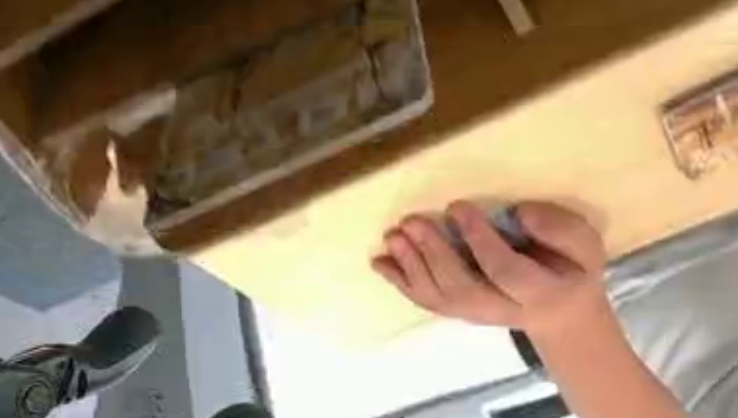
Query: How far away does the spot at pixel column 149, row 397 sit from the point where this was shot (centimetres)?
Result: 131.6 cm or so.
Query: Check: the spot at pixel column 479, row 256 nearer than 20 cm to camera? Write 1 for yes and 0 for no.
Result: 0
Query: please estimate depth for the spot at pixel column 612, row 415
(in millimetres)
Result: I'd say 639 mm.
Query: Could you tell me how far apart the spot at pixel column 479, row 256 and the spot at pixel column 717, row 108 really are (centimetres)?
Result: Straight line: 14.7 cm.
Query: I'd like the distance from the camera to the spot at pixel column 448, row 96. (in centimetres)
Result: Estimated at 18.5 cm.
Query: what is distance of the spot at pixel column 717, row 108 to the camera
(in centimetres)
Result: Somewhere near 47.9 cm.
